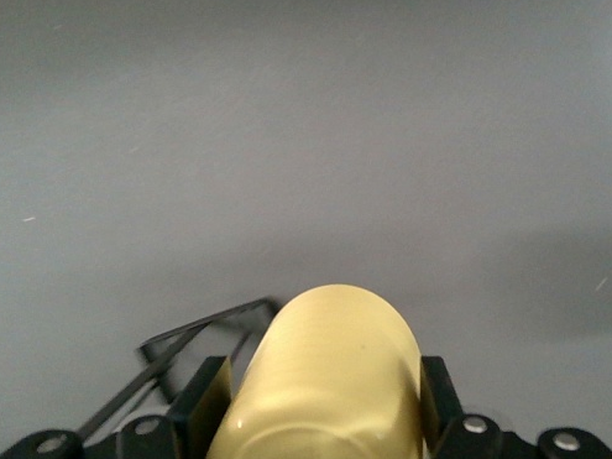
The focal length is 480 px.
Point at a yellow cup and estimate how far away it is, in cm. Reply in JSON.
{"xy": [319, 433], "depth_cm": 11.9}
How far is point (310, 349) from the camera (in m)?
0.149
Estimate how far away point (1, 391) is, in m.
0.469
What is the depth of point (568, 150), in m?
0.331
